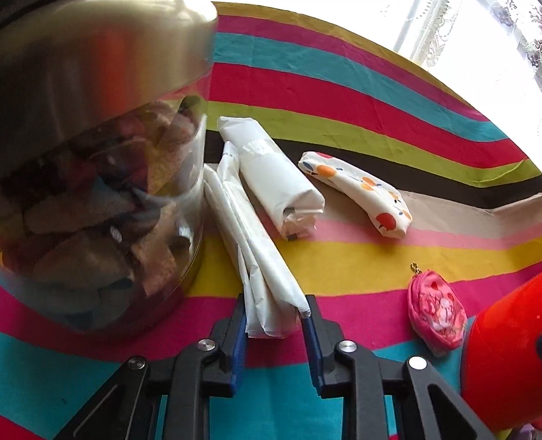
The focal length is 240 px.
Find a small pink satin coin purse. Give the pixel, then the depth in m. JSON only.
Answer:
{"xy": [436, 314], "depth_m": 0.128}

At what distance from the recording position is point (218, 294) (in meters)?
0.132

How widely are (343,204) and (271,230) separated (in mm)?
80

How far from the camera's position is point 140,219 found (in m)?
0.075

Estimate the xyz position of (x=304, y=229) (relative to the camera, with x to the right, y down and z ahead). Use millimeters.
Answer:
(24, 7, 167)

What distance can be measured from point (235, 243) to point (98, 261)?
0.225 ft

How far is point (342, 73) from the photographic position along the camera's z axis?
286 millimetres

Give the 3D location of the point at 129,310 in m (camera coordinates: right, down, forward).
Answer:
(-0.066, 0.040, 0.088)

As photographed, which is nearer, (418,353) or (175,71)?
(175,71)

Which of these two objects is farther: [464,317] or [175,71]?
[464,317]

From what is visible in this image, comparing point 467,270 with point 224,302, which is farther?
point 467,270

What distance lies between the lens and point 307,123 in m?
0.260

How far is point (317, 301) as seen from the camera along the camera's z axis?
143mm

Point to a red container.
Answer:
(527,337)

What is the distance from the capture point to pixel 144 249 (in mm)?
82

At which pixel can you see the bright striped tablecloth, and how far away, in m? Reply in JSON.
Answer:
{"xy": [355, 88], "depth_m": 0.289}

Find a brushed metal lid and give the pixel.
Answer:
[68, 83]

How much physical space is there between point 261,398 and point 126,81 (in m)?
0.141

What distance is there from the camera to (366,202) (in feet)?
0.629

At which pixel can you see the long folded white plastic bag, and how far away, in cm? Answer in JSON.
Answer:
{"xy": [248, 242], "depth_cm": 11.5}

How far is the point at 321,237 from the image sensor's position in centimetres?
17.9

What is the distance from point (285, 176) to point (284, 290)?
3.43 inches
